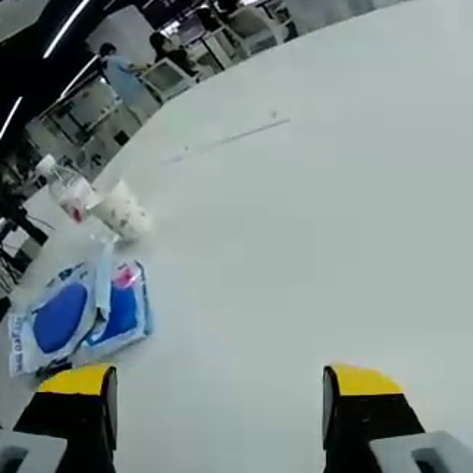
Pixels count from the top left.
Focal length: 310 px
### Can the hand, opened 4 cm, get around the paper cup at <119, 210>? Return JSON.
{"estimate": false}

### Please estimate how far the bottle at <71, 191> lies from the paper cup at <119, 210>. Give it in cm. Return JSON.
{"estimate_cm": 9.2}

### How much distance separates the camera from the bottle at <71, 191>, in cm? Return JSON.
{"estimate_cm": 42.8}

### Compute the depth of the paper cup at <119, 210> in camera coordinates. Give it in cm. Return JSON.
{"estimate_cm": 40.9}

